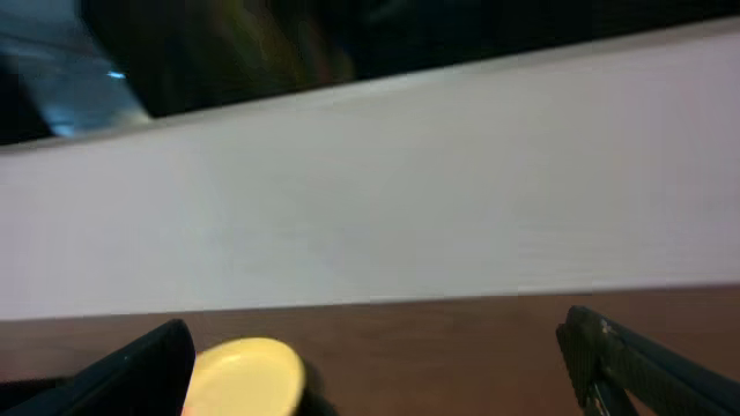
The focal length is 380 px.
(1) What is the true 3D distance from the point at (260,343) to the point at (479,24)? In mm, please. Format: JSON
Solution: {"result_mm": 558}
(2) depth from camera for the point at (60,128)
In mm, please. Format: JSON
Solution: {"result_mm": 694}
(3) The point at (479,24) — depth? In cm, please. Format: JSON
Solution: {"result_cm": 56.7}
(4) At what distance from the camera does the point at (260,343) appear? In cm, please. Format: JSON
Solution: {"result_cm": 49.3}
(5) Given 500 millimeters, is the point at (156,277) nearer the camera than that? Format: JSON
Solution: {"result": false}
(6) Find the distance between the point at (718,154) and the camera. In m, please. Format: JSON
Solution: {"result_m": 0.519}
